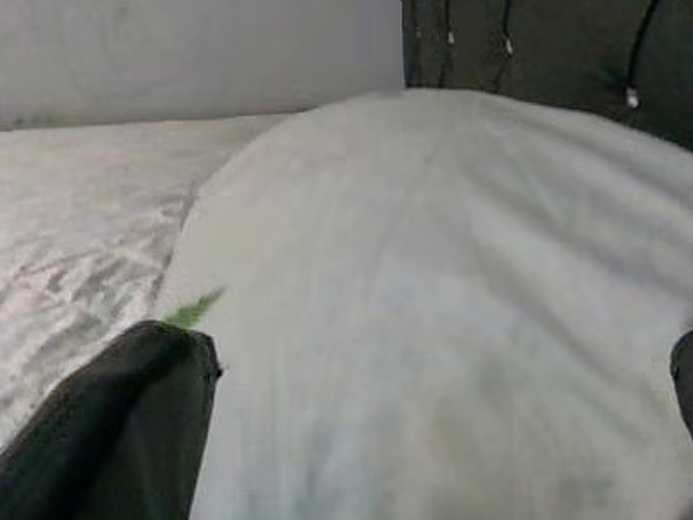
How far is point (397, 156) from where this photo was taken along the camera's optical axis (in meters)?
0.341

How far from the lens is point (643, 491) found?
0.570ft

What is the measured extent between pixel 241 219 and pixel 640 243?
0.198 m

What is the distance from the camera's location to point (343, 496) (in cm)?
19.8

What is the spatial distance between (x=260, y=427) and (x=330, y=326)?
0.042 meters

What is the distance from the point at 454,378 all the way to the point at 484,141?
6.53 inches

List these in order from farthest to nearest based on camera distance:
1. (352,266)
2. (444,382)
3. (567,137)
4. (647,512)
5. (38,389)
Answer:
(38,389)
(567,137)
(352,266)
(444,382)
(647,512)

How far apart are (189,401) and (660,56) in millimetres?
416

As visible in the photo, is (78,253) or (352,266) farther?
(78,253)

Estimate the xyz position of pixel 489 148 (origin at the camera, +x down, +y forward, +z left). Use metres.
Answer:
(-0.052, 0.330, -0.067)

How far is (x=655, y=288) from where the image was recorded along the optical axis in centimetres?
21.0

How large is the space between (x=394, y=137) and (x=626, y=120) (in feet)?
0.647

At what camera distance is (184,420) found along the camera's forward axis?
0.092 m

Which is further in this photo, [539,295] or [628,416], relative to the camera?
[539,295]

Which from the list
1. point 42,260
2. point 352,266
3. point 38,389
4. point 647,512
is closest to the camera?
point 647,512

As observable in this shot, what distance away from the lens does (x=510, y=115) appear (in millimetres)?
393

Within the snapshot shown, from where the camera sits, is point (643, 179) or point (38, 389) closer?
point (643, 179)

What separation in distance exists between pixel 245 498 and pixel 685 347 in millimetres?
143

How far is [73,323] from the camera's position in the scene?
59.9 centimetres

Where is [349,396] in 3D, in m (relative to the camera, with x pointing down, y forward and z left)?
(0.042, 0.215, -0.001)

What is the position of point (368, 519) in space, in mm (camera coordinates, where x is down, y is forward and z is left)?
(72, 193, -6)

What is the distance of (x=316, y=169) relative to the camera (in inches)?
14.43

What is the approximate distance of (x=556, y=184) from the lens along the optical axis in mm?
284
